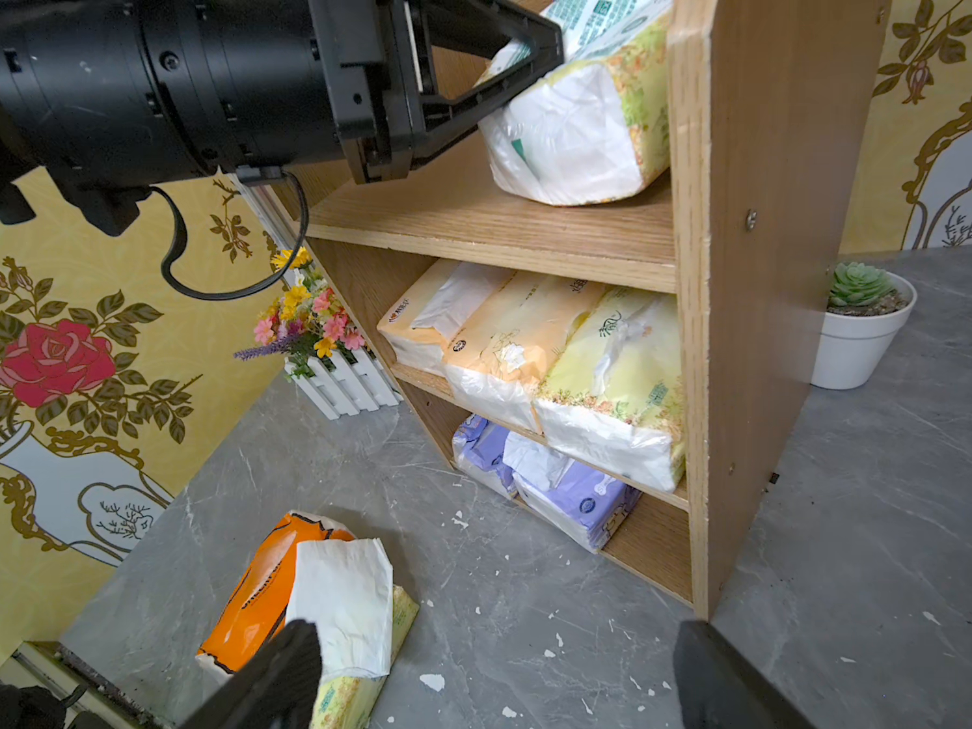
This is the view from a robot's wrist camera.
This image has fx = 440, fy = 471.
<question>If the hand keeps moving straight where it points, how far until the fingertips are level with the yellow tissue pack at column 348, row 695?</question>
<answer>16.1 cm</answer>
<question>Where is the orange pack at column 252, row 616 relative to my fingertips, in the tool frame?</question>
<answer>22.5 cm to the left, 27.0 cm down, 21.5 cm forward</answer>
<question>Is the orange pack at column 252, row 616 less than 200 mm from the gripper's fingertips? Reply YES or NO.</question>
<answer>NO</answer>
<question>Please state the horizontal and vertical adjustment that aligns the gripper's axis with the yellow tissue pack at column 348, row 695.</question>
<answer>12.2 cm to the left, 29.0 cm down</answer>
